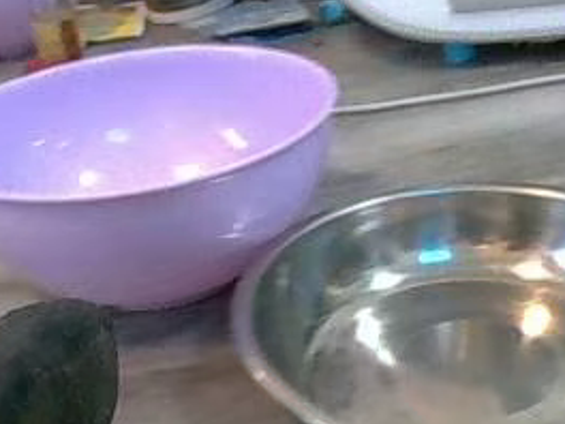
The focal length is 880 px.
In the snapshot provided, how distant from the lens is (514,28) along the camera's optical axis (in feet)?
1.57

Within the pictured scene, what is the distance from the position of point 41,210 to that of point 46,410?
0.17 meters

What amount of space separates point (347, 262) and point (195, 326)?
0.177 ft

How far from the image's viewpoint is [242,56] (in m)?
0.34

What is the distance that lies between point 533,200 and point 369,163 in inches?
4.80

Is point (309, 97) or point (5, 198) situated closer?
point (5, 198)

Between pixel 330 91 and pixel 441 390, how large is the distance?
106 mm

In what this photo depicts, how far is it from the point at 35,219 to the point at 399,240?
11.4cm

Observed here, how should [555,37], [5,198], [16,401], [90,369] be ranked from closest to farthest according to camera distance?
[16,401], [90,369], [5,198], [555,37]

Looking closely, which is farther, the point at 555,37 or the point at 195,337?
the point at 555,37

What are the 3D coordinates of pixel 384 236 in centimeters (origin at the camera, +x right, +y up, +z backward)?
(3.3, -0.8, -28.3)

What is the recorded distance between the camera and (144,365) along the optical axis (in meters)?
0.27

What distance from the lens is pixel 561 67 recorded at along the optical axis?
0.48 meters

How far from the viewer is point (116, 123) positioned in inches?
13.81

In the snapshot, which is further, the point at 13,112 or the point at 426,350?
the point at 13,112

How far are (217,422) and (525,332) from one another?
0.315 ft

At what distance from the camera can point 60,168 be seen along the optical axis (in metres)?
0.34

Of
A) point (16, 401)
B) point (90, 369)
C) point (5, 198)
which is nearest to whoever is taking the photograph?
point (16, 401)

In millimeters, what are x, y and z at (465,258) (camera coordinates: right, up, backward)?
(60, -15, -282)

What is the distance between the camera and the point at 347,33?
22.33 inches

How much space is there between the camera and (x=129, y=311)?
0.29m

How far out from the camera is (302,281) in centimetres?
26.7

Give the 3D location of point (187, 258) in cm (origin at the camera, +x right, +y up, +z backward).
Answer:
(-2.8, -1.4, -25.9)
